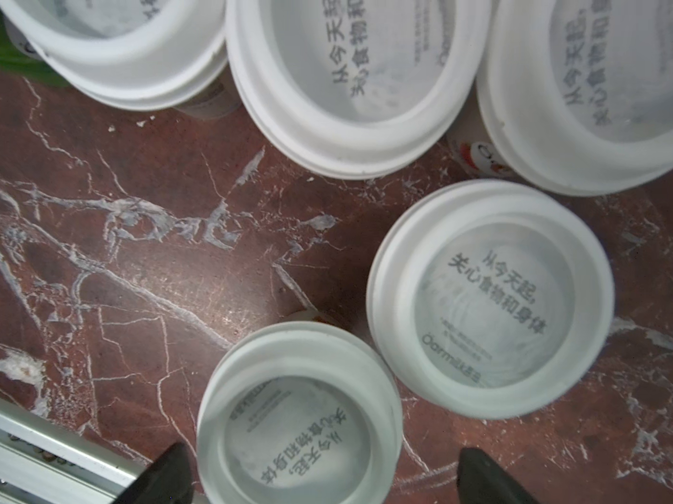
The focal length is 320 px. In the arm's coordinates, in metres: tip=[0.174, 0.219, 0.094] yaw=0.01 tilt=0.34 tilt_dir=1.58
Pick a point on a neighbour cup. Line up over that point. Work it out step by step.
Neighbour cup: pixel (490, 296)
Going straight down, the gripper lands at: (324, 428)
Offset right in the picture ≈ 0.052 m
Offset up in the picture ≈ 0.045 m
Picture right, in the arm's axes = (cos(yaw), sin(yaw)) = (cos(0.01), sin(0.01)) = (1.000, 0.010)
Picture up, in the arm's axes = (-sin(yaw), cos(yaw)) = (-0.010, 1.000)
Move = offset right · picture right + offset up · picture up = 0.052 · (1.000, 0.010) + 0.045 · (-0.010, 1.000) = (0.052, 0.046) m
Goal = tip + move = (0.174, 0.219) + (0.052, 0.046) = (0.226, 0.265) m
Distance to move = √(0.052² + 0.046²) = 0.069 m
Lined up before moving (within 0.02 m)? 0.069 ≥ 0.02, so no
